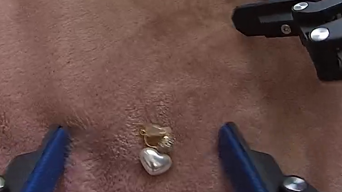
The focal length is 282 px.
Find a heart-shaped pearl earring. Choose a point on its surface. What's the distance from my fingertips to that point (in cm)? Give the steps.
Where the fingertips would meet: pixel (139, 131), depth ≈ 13.1 cm
Heart-shaped pearl earring: pixel (156, 159), depth ≈ 11.1 cm
Ahead = object depth - fingertip depth = 11.1 - 13.1 = -2.0 cm
Right of the fingertips ≈ 0.7 cm
Down from the fingertips ≈ 0.7 cm
Total distance = √(ahead² + right² + down²) = √((-2.0)² + 0.7² + 0.7²) = 2.2 cm
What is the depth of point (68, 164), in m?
0.110
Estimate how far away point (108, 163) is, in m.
0.111
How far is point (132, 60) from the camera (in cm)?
14.2
